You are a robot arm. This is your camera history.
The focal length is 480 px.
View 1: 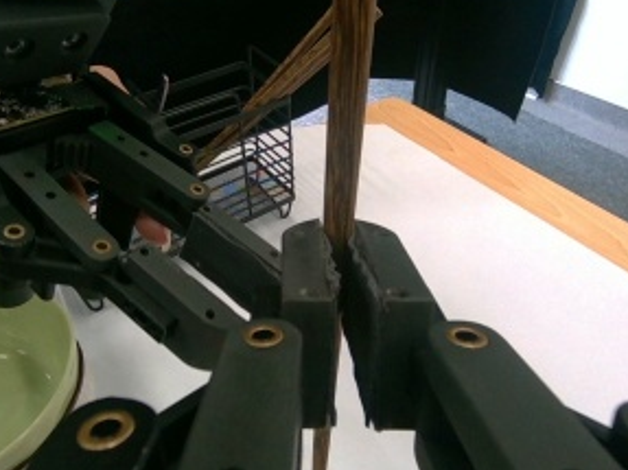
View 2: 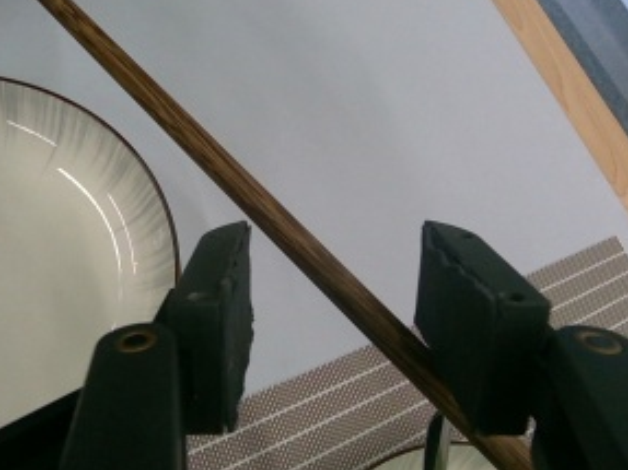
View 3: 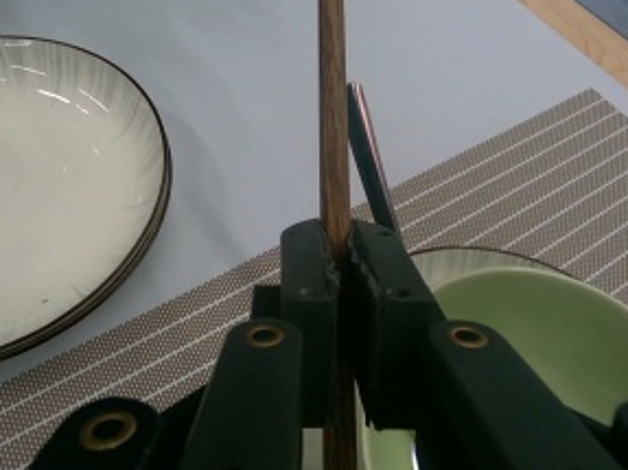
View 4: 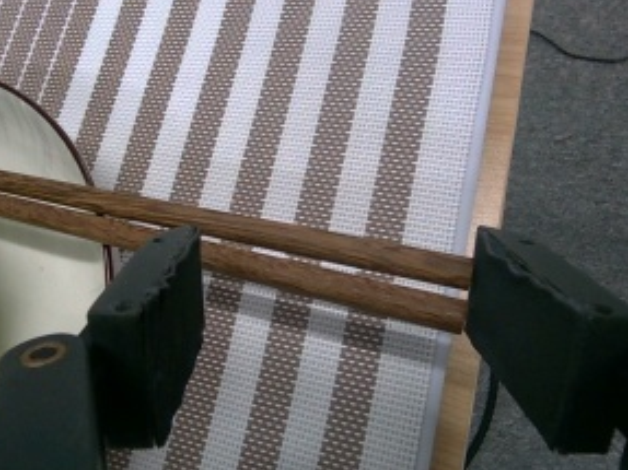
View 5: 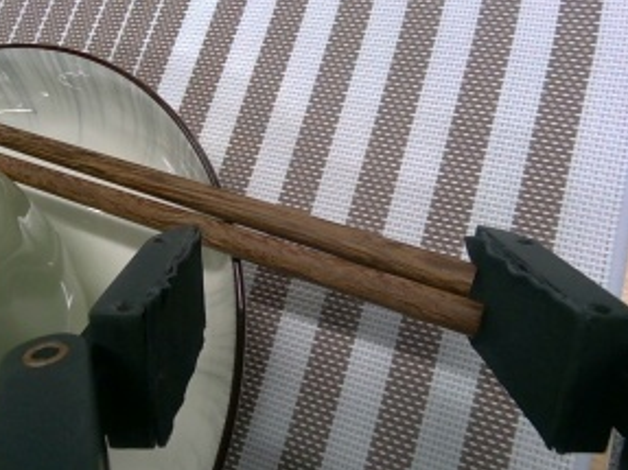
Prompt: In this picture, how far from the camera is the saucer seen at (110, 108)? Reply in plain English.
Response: 0.146 m, roughly.

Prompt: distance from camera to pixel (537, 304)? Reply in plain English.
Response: 0.076 m from the camera.

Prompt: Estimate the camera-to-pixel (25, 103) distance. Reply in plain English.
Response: Pixel (25, 103) sits about 0.156 m away.

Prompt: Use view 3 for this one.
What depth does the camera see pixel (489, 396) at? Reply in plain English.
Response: About 0.059 m from the camera.

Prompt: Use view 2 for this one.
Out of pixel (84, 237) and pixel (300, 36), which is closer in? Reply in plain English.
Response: Pixel (84, 237) is closest.

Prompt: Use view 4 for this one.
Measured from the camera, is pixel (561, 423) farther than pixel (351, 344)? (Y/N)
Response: N.

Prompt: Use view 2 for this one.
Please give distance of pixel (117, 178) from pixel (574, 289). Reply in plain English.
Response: That's roughly 0.280 m.

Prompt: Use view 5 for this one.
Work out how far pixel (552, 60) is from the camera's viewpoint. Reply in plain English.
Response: The camera is 0.144 m from pixel (552, 60).

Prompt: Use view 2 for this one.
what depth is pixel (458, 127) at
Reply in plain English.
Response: 0.331 m.

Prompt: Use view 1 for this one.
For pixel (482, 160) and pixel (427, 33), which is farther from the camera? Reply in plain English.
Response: Pixel (427, 33) is deeper.

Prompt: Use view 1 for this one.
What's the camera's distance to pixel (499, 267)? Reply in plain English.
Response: Its depth is about 0.402 m.

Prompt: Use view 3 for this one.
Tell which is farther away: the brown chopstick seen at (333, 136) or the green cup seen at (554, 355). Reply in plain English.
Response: My answer is the green cup.

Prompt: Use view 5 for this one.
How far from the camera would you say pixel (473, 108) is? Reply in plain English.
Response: Pixel (473, 108) sits about 0.145 m away.

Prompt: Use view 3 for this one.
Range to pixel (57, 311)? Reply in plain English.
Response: It's 0.196 m away.

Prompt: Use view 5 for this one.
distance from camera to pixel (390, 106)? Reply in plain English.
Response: Depth: 0.150 m.

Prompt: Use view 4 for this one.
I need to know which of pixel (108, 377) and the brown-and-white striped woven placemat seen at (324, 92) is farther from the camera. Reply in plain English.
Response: That's the brown-and-white striped woven placemat seen at (324, 92).

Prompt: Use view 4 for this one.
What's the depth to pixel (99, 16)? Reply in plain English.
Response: Roughly 0.187 m from the viewpoint.

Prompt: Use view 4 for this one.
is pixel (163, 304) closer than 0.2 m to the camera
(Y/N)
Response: Y.

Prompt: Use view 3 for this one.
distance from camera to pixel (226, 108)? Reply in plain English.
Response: Depth: 0.297 m.

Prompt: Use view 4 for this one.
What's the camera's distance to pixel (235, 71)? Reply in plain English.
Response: Close to 0.169 m.

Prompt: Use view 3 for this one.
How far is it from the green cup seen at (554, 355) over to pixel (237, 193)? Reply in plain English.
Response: Roughly 0.174 m.

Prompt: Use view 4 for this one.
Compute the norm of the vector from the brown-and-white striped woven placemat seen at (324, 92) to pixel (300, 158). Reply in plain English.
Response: I'd say 0.024 m.

